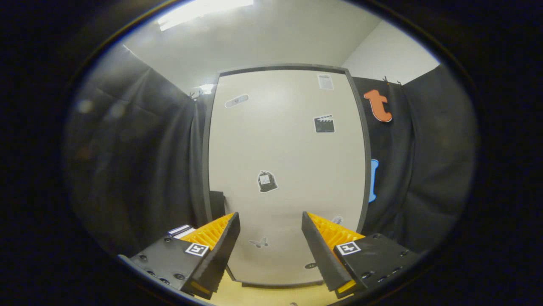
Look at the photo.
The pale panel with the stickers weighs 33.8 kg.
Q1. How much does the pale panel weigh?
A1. The pale panel weighs 33.8 kg.

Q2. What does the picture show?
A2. A robot gripper faces a pale panel with a dark frame and several stickers on it, with dark curtains on both sides.

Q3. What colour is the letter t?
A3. The letter t is orange.

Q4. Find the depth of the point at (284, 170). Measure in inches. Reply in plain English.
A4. I'd say 10.0 in.

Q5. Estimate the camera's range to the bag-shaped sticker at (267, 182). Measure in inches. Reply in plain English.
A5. Maybe 10.1 in.

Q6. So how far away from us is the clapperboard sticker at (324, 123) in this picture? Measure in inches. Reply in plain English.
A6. Roughly 10.1 in.

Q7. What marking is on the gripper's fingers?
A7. They have small black and white square markers on them.

